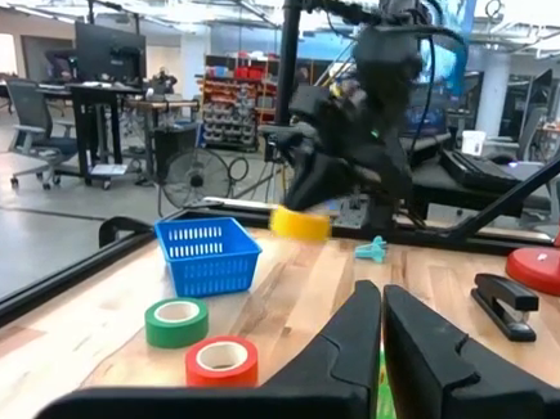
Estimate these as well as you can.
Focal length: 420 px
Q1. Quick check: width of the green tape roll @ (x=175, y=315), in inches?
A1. about 2.2 in

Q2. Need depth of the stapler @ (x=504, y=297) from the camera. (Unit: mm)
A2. about 478 mm

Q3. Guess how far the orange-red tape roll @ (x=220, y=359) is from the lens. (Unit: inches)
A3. about 14.7 in

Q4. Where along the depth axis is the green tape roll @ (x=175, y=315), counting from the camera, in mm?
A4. about 433 mm

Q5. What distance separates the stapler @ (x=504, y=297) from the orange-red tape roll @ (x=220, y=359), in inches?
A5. about 12.4 in

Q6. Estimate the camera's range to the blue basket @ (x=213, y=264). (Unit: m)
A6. about 0.489 m

